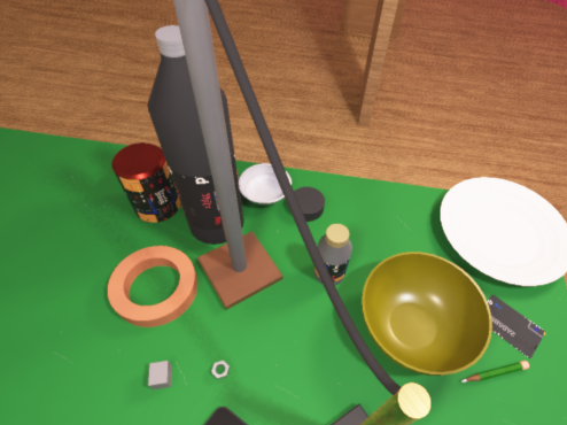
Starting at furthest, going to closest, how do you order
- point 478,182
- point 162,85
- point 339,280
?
point 478,182, point 339,280, point 162,85

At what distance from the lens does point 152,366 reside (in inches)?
18.35

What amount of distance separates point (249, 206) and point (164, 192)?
0.139 meters

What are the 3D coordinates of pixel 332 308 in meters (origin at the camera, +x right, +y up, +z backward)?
(0.071, -0.139, -0.535)

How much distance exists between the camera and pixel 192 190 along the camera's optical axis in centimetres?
50.1

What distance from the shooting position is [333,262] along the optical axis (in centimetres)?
50.0

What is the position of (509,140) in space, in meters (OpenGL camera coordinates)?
(1.149, 0.367, -1.852)

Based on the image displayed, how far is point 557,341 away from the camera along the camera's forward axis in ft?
1.646

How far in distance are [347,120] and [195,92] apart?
5.584 ft

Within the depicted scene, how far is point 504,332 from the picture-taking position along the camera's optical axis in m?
0.510

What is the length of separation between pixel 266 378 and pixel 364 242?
0.848ft

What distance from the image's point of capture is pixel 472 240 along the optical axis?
60.3cm

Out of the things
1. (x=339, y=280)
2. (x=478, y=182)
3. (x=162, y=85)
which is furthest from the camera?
(x=478, y=182)

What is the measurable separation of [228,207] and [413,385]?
10.96 inches

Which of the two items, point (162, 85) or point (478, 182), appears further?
point (478, 182)

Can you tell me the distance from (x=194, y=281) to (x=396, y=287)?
11.51 inches

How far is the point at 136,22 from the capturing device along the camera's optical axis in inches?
97.14

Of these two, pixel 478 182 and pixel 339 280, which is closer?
pixel 339 280

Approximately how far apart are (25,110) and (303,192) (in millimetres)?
1868

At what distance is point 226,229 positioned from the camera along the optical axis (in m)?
0.470

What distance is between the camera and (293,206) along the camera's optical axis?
0.256m

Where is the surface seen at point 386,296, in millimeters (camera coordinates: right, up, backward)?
(150, -123, -533)
